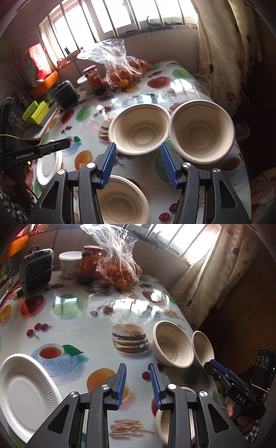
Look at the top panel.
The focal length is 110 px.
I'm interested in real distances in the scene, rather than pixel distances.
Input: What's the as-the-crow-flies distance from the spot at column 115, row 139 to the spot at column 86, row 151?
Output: roughly 4.9 inches
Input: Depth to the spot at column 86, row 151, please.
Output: roughly 10.4 inches
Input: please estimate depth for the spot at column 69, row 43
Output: roughly 19.8 inches
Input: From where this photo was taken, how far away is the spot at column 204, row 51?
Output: roughly 16.8 inches
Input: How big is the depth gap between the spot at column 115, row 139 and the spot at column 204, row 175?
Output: roughly 5.7 inches
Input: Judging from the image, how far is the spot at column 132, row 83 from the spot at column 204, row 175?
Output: roughly 16.5 inches
